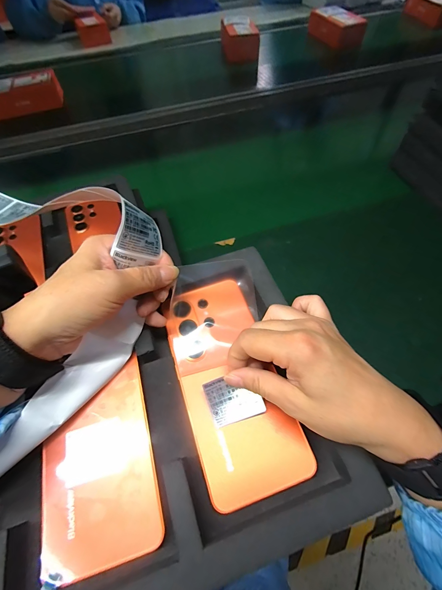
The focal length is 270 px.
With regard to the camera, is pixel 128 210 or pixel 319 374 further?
pixel 128 210

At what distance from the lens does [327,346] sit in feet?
0.55

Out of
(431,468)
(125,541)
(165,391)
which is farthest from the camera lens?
(165,391)

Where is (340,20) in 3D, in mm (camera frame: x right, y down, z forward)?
(369, -842, 837)

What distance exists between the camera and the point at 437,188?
46.1 centimetres

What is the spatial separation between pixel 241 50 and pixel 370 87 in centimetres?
90.6

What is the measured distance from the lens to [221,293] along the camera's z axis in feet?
0.85

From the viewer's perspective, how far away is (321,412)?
163mm

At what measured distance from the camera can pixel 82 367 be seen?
0.700 ft

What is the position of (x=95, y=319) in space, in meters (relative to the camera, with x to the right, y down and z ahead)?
(-0.081, 0.016, 0.176)

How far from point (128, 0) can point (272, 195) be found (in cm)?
115.5

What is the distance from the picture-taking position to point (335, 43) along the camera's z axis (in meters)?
0.86

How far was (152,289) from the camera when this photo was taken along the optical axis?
0.20 metres

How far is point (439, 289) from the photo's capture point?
41.6 cm

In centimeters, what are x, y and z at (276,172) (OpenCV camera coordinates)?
(35.7, -78.0, 173.9)

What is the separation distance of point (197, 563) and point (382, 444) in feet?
0.42

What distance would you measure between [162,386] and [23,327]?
11.4cm

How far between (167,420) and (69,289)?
0.13 metres

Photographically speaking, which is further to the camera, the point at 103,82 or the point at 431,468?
the point at 103,82

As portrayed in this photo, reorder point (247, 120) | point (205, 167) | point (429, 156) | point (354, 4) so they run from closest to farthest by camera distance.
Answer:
point (429, 156) < point (354, 4) < point (247, 120) < point (205, 167)

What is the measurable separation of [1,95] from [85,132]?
0.27 m

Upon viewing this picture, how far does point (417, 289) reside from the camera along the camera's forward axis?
1.391ft

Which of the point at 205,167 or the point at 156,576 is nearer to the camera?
the point at 156,576
